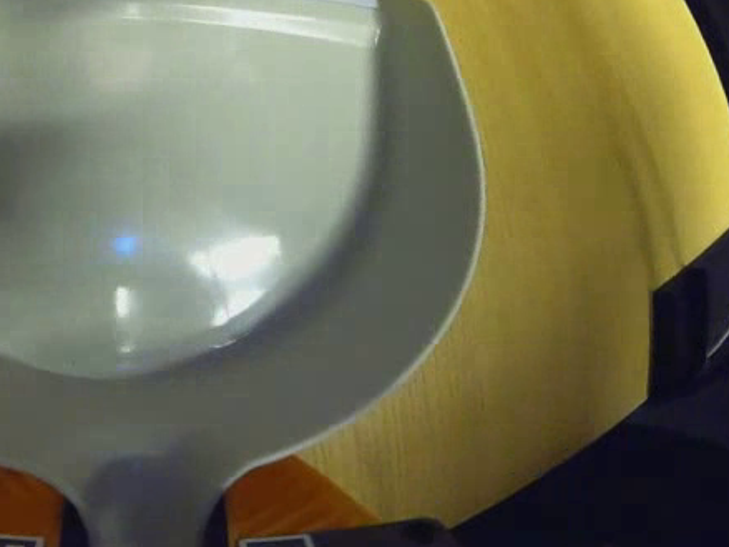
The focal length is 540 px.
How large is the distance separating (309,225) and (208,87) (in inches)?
2.49

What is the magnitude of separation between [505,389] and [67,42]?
246 mm

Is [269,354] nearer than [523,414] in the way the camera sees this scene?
Yes

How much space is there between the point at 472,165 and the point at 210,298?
0.099m

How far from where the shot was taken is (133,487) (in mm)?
108

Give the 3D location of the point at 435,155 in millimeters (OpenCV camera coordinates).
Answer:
(26, -44, 178)

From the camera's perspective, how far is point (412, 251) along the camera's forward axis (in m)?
0.174

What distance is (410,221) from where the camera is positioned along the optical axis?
0.584ft

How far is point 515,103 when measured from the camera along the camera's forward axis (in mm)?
245

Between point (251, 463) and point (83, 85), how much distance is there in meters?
0.138

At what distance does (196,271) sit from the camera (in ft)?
0.535

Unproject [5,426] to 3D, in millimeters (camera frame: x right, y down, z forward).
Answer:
(-85, 47, 106)

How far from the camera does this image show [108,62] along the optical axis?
145 millimetres

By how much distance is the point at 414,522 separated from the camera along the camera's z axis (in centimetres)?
9.2

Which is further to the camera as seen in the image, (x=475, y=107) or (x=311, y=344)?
(x=475, y=107)

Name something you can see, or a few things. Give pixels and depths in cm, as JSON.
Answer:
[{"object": "grey dustpan", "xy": [110, 173], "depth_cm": 14.9}]

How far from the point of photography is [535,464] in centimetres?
26.7

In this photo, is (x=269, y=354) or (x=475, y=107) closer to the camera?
(x=269, y=354)
